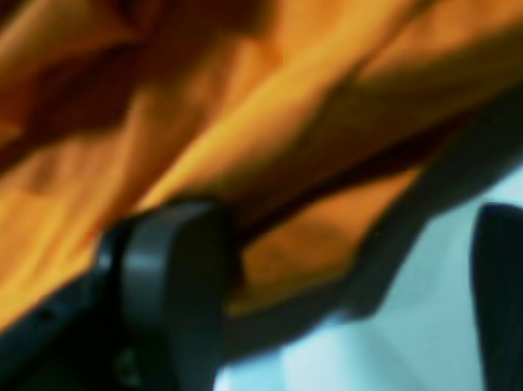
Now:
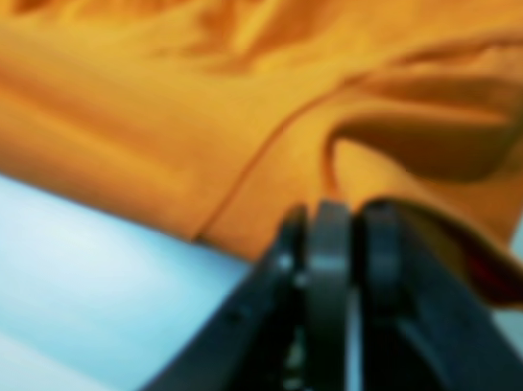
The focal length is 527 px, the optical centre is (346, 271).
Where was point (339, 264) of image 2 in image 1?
moved
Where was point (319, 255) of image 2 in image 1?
moved
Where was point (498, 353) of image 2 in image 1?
on the gripper
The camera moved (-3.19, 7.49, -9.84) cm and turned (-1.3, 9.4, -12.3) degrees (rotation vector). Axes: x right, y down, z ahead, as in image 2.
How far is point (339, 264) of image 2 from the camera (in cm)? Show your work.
In image 1: it moved, so can't triangulate
Estimated depth ≈ 9.2 cm
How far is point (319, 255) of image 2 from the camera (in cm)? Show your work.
In image 1: it moved, so can't triangulate
Estimated depth ≈ 9.3 cm
